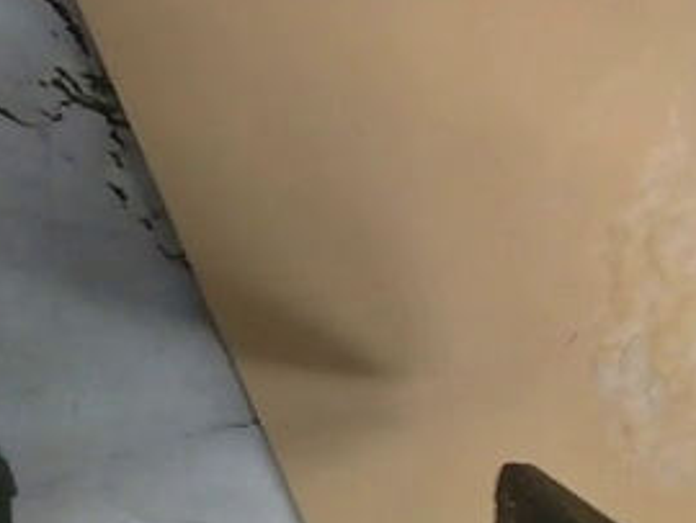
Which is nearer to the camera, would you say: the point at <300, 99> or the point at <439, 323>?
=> the point at <300, 99>
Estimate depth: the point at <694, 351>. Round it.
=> 19 cm
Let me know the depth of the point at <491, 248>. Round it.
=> 16 cm
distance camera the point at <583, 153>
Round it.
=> 16 cm
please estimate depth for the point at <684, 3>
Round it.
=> 15 cm
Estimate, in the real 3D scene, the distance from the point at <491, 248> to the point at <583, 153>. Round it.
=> 2 cm
